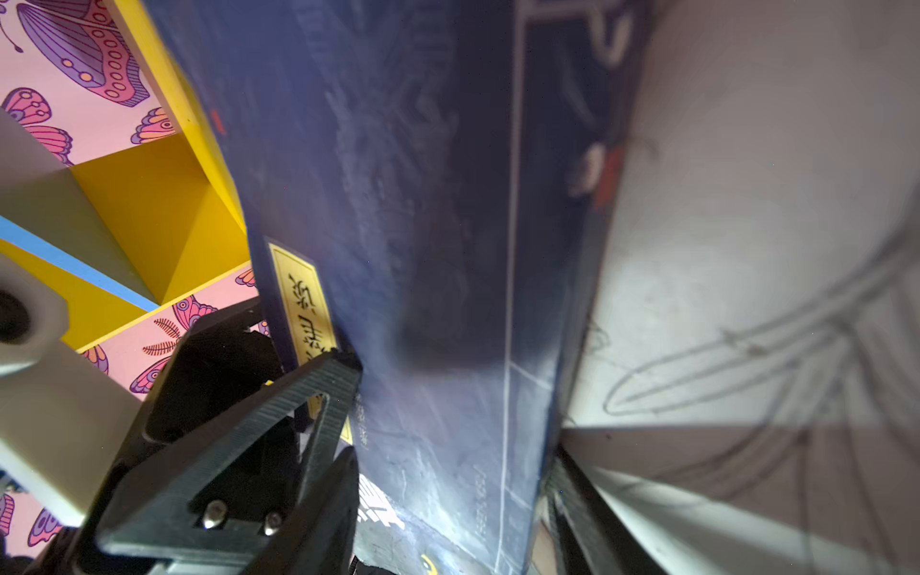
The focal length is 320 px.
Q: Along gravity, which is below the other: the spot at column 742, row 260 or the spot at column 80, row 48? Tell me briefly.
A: The spot at column 742, row 260 is lower.
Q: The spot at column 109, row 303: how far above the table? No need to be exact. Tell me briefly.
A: It's 6 in up.
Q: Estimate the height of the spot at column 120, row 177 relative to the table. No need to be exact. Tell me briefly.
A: Its height is 3 in.
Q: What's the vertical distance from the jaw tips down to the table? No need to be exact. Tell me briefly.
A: The tips are 1 in up.
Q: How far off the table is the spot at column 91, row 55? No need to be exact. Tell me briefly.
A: Its height is 1 in.
